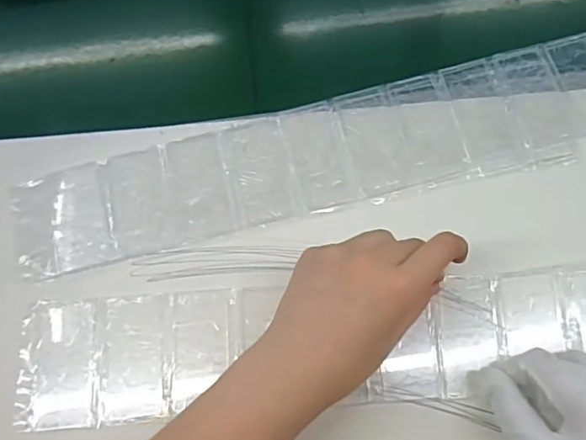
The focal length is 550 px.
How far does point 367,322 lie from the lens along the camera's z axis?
0.307 m

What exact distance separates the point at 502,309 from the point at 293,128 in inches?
8.08

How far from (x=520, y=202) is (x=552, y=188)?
0.028 metres

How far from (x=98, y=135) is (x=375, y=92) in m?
0.221

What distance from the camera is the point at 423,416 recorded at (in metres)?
0.363

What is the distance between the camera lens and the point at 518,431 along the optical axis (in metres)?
0.324

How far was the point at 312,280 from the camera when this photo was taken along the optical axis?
0.327 metres

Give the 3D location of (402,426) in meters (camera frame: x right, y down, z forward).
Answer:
(0.073, 0.135, 0.363)

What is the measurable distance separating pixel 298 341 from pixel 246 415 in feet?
0.157

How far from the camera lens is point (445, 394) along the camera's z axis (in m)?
0.366

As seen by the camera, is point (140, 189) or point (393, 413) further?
point (140, 189)

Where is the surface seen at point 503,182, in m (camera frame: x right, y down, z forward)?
(0.159, -0.028, 0.405)

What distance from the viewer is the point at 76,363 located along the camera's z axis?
0.395 m

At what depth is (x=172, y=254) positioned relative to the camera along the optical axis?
411 millimetres

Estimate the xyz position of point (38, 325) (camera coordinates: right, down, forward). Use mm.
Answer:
(-176, 72, 401)

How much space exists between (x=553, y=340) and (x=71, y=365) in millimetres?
331

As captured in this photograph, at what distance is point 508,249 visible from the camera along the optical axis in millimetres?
388

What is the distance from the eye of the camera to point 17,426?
38.7cm

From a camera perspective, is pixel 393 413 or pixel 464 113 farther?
pixel 464 113

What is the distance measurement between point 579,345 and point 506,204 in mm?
110
